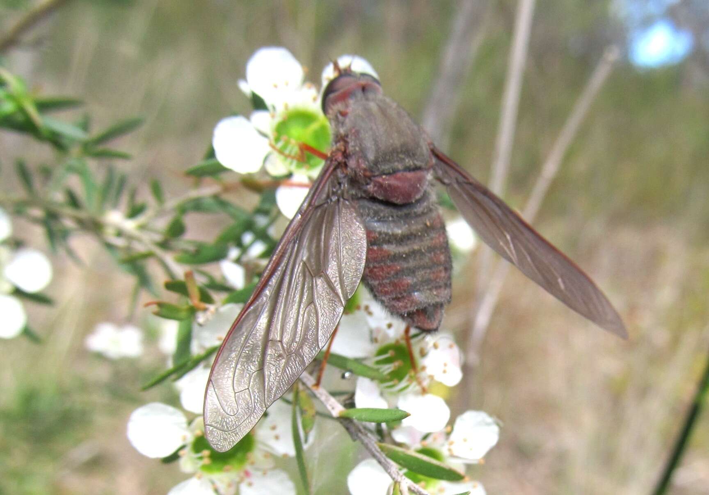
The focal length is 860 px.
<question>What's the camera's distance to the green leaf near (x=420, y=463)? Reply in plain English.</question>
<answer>That's 50 mm.</answer>
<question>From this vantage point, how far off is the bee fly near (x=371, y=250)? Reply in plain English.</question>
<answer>58 mm, roughly.</answer>
